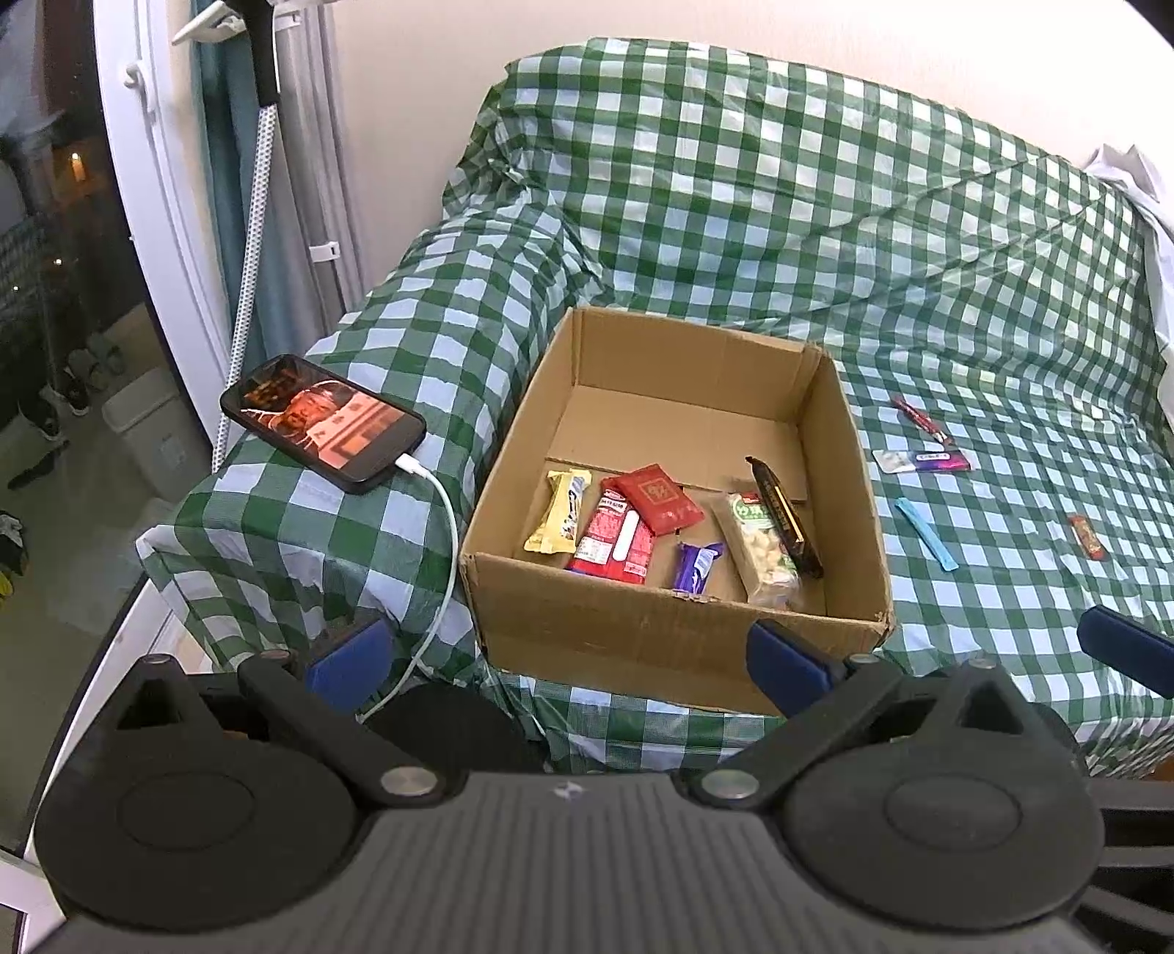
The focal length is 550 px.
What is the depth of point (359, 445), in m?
0.33
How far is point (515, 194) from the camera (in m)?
0.70
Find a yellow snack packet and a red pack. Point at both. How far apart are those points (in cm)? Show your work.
Yellow snack packet: pixel (556, 534), depth ≈ 41.5 cm
Red pack: pixel (617, 541), depth ≈ 44.2 cm
Offset in the image plane ≈ 4.9 cm
Depth offset = 44.2 − 41.5 = 2.7 cm
Total distance = √(offset in the image plane² + depth offset²) = √(4.9² + 2.7²) = 5.6 cm
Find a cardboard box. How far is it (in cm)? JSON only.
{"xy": [625, 392], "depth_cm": 60.3}
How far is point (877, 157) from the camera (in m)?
0.60
